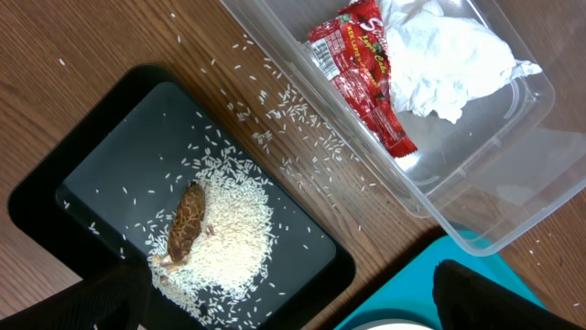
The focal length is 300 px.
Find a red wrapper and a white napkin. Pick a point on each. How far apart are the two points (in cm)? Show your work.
Red wrapper: at (349, 41), depth ≈ 24.5 cm
White napkin: at (454, 63), depth ≈ 23.5 cm
Gap across the image ≈ 8.5 cm
Depth gap = 24.5 - 23.5 = 1.0 cm
Total distance = √(gap across the image² + depth gap²) = √(8.5² + 1.0²) = 8.6 cm
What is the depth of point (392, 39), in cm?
23.8
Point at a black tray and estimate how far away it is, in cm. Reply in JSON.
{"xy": [314, 271], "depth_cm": 32.0}
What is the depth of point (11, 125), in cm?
27.3
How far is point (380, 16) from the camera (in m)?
0.233
